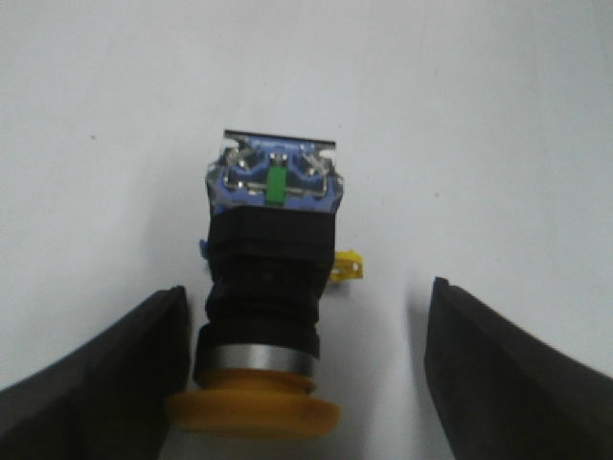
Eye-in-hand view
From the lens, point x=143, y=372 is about 9 cm away.
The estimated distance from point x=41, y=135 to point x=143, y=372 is 10 cm.
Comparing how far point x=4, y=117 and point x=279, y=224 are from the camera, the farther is point x=4, y=117.
